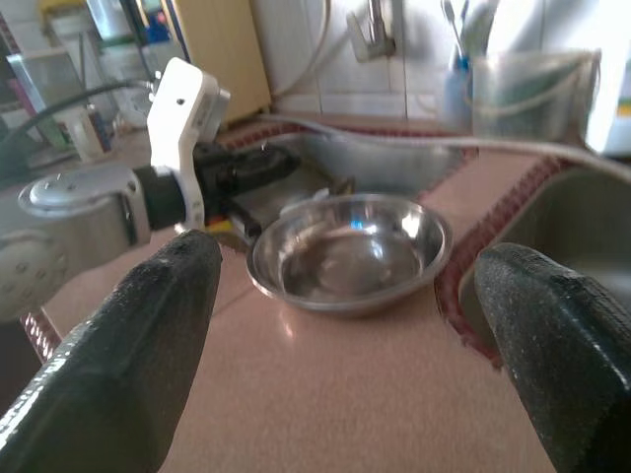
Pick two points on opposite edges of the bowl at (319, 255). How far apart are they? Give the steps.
Real size ~ 13.3 cm
Endpoints: (248, 255), (448, 255)
Size in pixels = 448 - 248 = 200 px
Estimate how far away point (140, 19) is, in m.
0.736
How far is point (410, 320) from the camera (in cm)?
24.5
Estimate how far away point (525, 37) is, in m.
0.487
